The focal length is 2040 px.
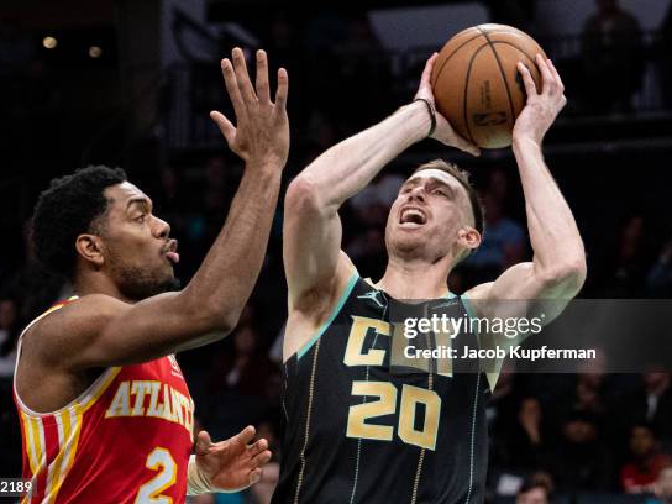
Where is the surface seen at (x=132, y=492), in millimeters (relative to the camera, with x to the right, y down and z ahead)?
(-595, 704, 5957)

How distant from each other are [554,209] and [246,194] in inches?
52.5

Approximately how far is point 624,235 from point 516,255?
0.84 m

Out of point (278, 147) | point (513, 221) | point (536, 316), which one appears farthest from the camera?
point (513, 221)

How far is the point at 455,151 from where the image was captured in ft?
65.4

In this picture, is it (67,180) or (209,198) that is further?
(209,198)

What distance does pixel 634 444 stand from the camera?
12.6 m

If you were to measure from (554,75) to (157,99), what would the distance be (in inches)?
637

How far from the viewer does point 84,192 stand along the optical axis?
6.45 meters

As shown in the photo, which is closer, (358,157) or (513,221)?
(358,157)

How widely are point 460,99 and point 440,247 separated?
57 centimetres

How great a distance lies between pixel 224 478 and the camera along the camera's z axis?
6.74 m

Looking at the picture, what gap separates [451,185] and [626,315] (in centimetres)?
724

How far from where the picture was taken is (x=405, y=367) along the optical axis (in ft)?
20.3

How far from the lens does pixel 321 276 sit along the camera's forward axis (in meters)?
6.26

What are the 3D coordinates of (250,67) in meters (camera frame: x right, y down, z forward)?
(-0.91, -1.95, 21.52)

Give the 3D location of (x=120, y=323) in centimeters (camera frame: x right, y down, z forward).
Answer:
(-59, 20, 558)

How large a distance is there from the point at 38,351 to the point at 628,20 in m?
14.6

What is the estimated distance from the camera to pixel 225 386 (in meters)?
15.9

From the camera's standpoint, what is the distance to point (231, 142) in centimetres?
545

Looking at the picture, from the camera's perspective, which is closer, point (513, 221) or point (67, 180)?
point (67, 180)

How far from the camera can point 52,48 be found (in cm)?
2743

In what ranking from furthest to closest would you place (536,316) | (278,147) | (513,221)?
(513,221)
(536,316)
(278,147)
